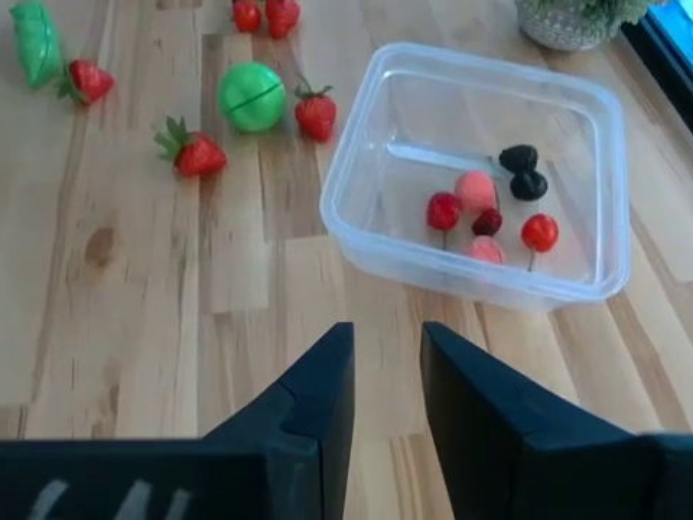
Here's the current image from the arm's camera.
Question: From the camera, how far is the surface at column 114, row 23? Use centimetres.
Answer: 42.4

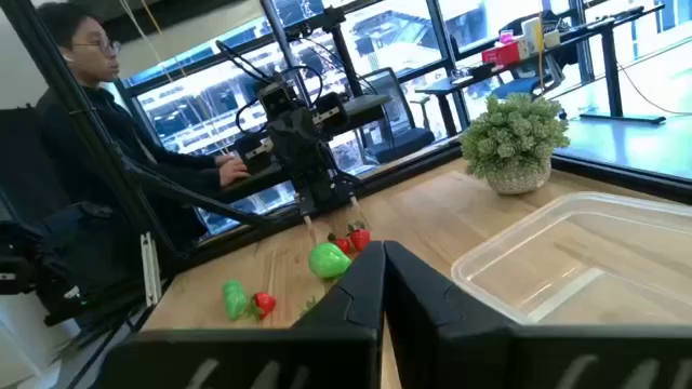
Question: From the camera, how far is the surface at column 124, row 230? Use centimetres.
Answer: 77.1

